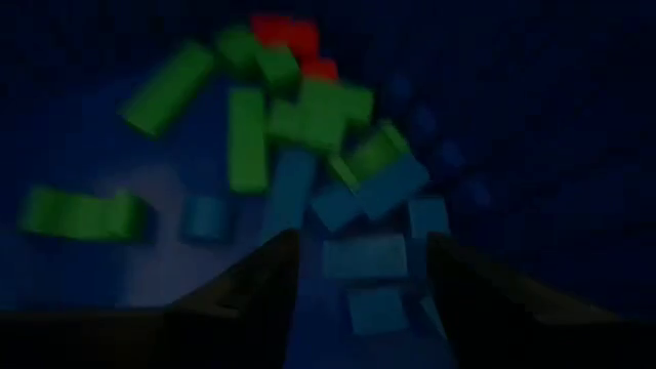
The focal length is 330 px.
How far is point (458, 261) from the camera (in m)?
0.082
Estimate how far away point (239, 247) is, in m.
0.241
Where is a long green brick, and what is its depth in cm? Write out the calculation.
Pixel: (158, 104)
Endpoints: (135, 127), (209, 50)
Apparent size = sqrt((209 - 135)**2 + (127 - 50)**2) = 107 px
Real size ~ 8.8 cm
Depth = focal length * real size / apparent size = 330 * 8.8 / 107 = 27.1 cm
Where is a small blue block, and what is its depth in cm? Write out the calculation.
Pixel: (426, 209)
Endpoints: (410, 220), (447, 215)
Apparent size = sqrt((447 - 410)**2 + (220 - 215)**2) = 37 px
Real size ~ 2.6 cm
Depth = focal length * real size / apparent size = 330 * 2.6 / 37 = 23.2 cm
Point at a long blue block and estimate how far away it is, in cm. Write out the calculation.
Pixel: (385, 190)
Endpoints: (362, 207), (421, 166)
Apparent size = sqrt((421 - 362)**2 + (207 - 166)**2) = 72 px
Real size ~ 5.3 cm
Depth = focal length * real size / apparent size = 330 * 5.3 / 72 = 24.3 cm
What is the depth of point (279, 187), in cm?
24.8
